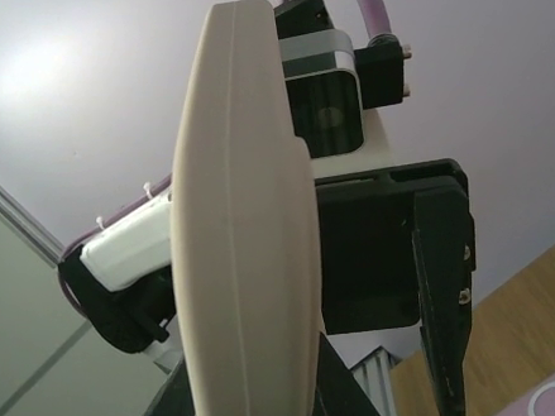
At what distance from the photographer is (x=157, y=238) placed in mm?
411

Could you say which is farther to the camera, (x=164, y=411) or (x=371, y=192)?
(x=371, y=192)

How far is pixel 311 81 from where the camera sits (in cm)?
16.5

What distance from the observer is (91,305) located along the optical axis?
19.06 inches

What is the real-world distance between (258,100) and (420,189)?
142mm

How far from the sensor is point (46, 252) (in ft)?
2.811

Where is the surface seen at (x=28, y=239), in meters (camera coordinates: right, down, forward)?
(-0.439, 0.056, 0.853)

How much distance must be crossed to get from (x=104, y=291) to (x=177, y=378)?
17.05 inches

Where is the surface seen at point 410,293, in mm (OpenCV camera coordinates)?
(57, 37, 217)

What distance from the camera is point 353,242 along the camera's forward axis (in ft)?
0.677

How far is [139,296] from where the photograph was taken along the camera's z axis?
0.494 m

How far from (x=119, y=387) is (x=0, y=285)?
301 mm

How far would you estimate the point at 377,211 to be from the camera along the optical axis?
0.199 metres

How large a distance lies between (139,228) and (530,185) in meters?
0.606

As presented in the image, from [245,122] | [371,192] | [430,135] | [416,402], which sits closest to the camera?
[245,122]

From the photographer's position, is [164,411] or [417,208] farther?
[417,208]

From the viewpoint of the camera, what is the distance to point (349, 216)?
0.659 ft

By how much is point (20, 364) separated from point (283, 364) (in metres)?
1.090

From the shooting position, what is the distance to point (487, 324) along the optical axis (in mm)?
707

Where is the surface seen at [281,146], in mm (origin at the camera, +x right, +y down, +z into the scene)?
(0, -8, 60)

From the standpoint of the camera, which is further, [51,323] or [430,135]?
[51,323]

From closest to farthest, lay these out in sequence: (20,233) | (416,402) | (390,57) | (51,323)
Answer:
(390,57) → (416,402) → (20,233) → (51,323)

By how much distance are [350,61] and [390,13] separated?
60.6 centimetres
